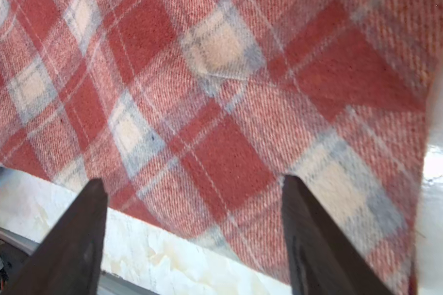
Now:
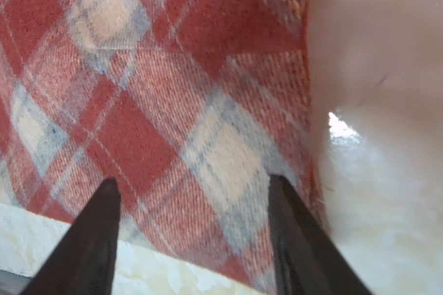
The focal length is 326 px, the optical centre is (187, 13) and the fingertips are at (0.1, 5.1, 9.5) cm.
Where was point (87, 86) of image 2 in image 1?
[195, 105]
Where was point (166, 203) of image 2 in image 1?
[258, 220]
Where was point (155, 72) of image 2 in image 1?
[265, 104]
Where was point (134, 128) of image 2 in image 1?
[233, 149]
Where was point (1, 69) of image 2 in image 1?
[108, 75]
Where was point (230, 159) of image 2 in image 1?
[333, 193]
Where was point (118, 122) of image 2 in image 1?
[217, 141]
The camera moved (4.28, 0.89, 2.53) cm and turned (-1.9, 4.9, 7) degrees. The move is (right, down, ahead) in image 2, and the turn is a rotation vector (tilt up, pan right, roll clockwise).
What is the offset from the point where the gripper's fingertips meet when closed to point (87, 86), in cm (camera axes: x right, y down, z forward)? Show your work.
Same point in image 1: (195, 105)
Lens distortion: small
Without the rotation = (195, 105) rotated by (1.9, -4.9, -7) degrees = (178, 94)
Disparity in x = 178 − 87 = 91 px
Pixels from centre = 178 − 187 = -9 px
Depth = (focal length × move right − pixels from centre × move ahead) ÷ disparity = (326 × 4.28 − (-9) × 2.53) ÷ 91 = (1395.28 − (-22.77)) ÷ 91 = 1418.05 ÷ 91 = 15.6 cm
Right of the camera ≈ -4.8 cm
Down from the camera ≈ 3.2 cm
Offset = (right, down, depth) − fingertips = (-4.8, 3.2, 15.6) − (0.1, 5.1, 9.5) = (-4.9, -1.9, 6.1) cm
Between the fingers? no
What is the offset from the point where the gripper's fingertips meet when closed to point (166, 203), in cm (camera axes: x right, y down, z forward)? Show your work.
Same point in image 1: (258, 220)
Lens distortion: small
Without the rotation = (258, 220) rotated by (1.9, -4.9, -7) degrees = (251, 194)
Disparity in x = 251 − 166 = 85 px
Pixels from centre = 251 − 187 = 64 px
Depth = (focal length × move right − pixels from centre × move ahead) ÷ disparity = (326 × 4.28 − 64 × 2.53) ÷ 85 = (1395.28 − 161.92) ÷ 85 = 1233.36 ÷ 85 = 14.5 cm
Right of the camera ≈ -0.9 cm
Down from the camera ≈ 7.8 cm
Offset = (right, down, depth) − fingertips = (-0.9, 7.8, 14.5) − (0.1, 5.1, 9.5) = (-1.0, 2.7, 5.0) cm
Between the fingers? no
